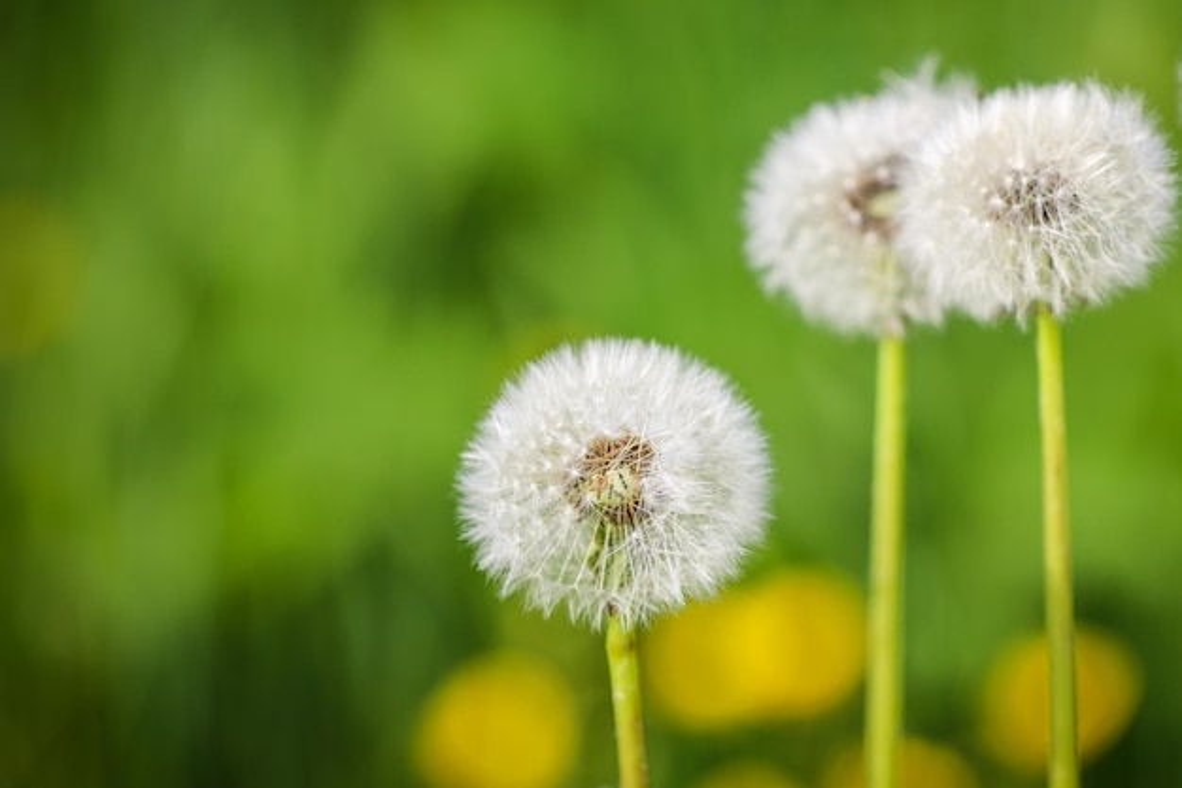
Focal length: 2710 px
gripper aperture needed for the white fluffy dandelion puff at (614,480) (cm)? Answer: 4.5
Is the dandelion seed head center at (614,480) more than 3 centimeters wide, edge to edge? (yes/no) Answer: No
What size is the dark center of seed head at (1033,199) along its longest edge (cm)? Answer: 1.4
